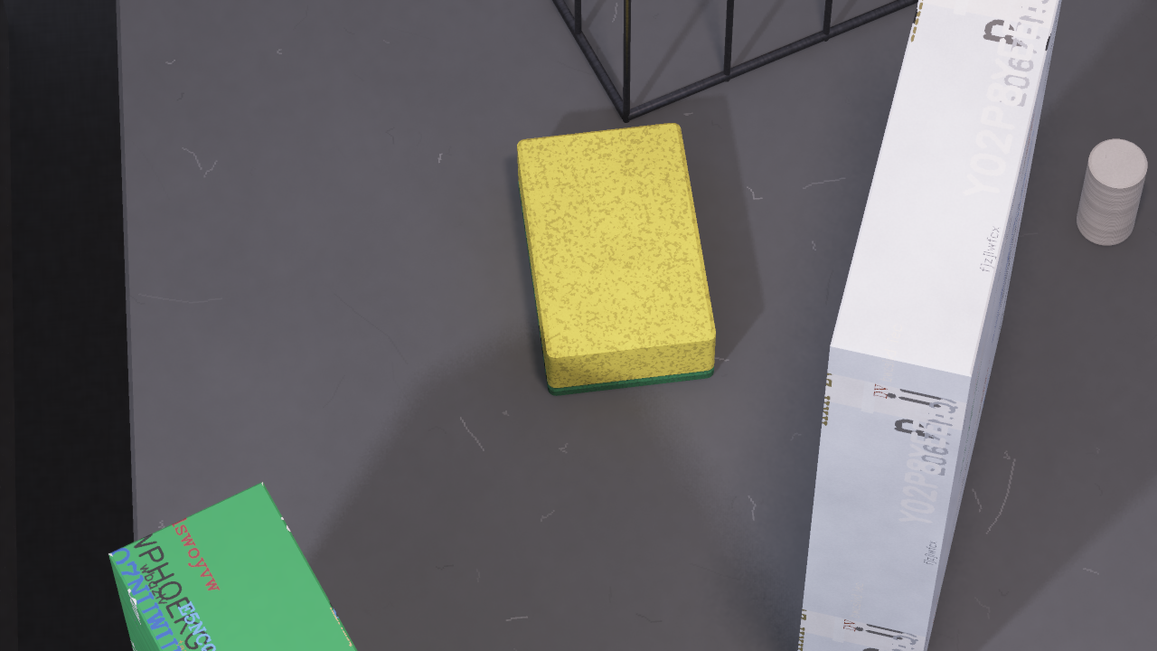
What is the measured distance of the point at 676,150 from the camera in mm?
1650

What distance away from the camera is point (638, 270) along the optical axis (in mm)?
1619

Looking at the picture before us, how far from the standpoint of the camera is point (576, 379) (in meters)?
1.617

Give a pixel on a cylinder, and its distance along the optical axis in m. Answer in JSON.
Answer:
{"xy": [1111, 192], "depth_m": 1.627}

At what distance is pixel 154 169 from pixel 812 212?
0.986ft

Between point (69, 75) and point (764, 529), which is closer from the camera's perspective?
point (764, 529)

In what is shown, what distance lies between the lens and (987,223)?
1.334 metres

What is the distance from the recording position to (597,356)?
160.3cm

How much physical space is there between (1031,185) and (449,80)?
0.893ft

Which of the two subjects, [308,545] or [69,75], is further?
[69,75]

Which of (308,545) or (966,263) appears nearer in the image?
(966,263)

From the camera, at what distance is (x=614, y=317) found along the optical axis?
1.607m

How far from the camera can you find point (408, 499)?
1.604 m

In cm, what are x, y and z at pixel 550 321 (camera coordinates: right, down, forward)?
(-1.2, -0.2, 160.6)

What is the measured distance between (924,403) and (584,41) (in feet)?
1.440

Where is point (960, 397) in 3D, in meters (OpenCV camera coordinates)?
(0.136, 0.026, 1.317)

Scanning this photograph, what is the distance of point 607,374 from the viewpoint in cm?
161.8

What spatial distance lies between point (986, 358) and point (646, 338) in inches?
6.98
